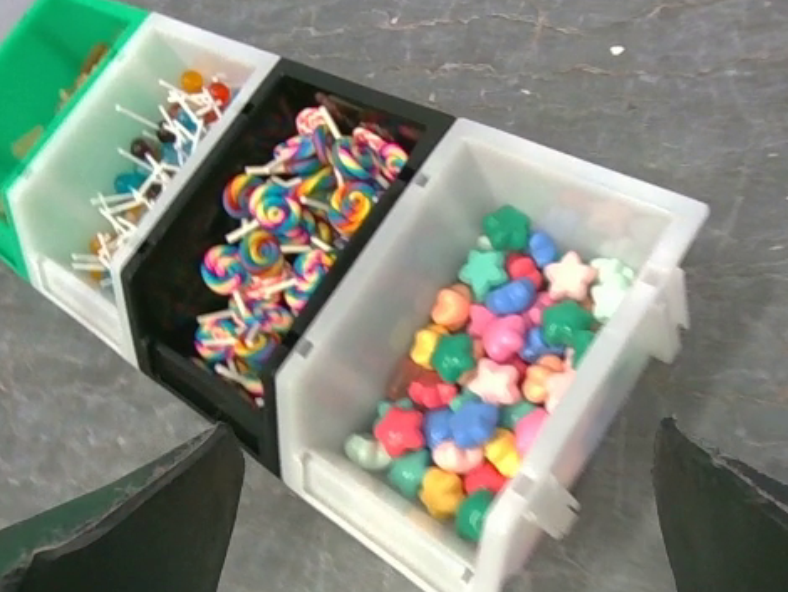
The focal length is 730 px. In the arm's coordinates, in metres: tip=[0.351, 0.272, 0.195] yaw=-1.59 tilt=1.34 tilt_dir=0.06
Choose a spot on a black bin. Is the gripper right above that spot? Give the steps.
Black bin: at (282, 240)
Going straight down, the gripper lands at: (590, 573)
Gap right in the image ≈ -0.149 m
Gap up in the image ≈ 0.180 m
Image right, in the arm's axes = (cos(yaw), sin(yaw)) = (cos(-1.59), sin(-1.59)) = (-0.019, -1.000)
Image up, in the arm's axes = (-sin(yaw), cos(yaw)) = (1.000, -0.019)
Move = gap right × image right + gap up × image up = -0.149 × (-0.019, -1.000) + 0.180 × (1.000, -0.019) = (0.183, 0.146) m
Goal = tip + move = (0.351, 0.272) + (0.183, 0.146) = (0.534, 0.418) m
Distance to move = √(0.183² + 0.146²) = 0.234 m
Lined up (within 0.02 m)? 0.234 ≥ 0.02, so no
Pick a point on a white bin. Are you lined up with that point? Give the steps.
White bin: at (391, 517)
Going straight down, the gripper lands at: (590, 573)
Gap right in the image ≈ -0.073 m
Gap up in the image ≈ 0.020 m
Image right, in the arm's axes = (cos(yaw), sin(yaw)) = (cos(-1.59), sin(-1.59)) = (-0.019, -1.000)
Image up, in the arm's axes = (-sin(yaw), cos(yaw)) = (1.000, -0.019)
Move = gap right × image right + gap up × image up = -0.073 × (-0.019, -1.000) + 0.020 × (1.000, -0.019) = (0.021, 0.073) m
Goal = tip + move = (0.351, 0.272) + (0.021, 0.073) = (0.372, 0.345) m
Distance to move = √(0.021² + 0.073²) = 0.076 m
Lined up (within 0.02 m)? 0.076 ≥ 0.02, so no
